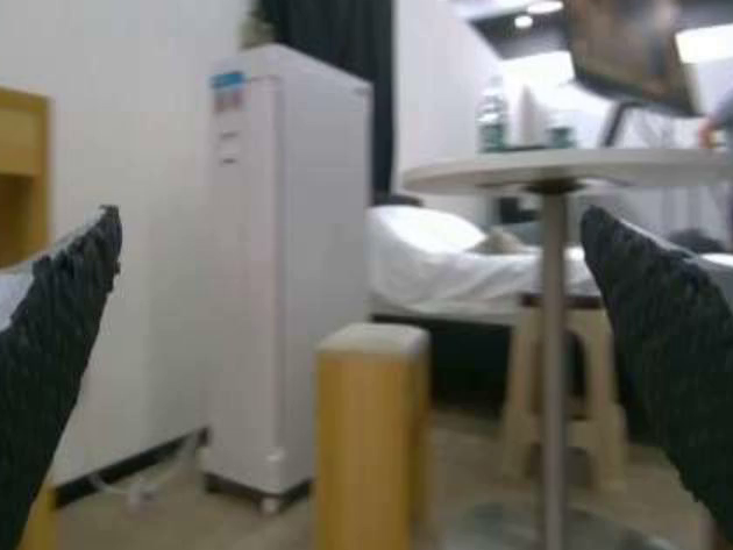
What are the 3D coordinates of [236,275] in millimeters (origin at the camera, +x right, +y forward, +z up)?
(-362, 1558, 2)

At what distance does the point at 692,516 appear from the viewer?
165.3 centimetres

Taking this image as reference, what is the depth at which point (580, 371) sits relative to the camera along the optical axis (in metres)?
1.84

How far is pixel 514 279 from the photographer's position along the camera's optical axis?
7.434ft

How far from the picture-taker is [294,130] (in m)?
1.49

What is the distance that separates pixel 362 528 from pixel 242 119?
2.705 feet

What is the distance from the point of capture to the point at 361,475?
1.28m

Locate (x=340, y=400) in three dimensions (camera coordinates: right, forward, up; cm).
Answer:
(-6.4, 130.3, -20.9)

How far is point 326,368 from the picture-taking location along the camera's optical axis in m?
1.32

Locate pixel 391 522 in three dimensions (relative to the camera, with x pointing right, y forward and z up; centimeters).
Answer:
(4.8, 125.7, -39.4)

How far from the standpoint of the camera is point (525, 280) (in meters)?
2.24

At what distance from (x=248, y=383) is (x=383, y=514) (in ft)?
1.67

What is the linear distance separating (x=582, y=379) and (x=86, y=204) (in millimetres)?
1560

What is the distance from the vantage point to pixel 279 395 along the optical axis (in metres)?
1.56

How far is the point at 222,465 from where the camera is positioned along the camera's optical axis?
1.65 m
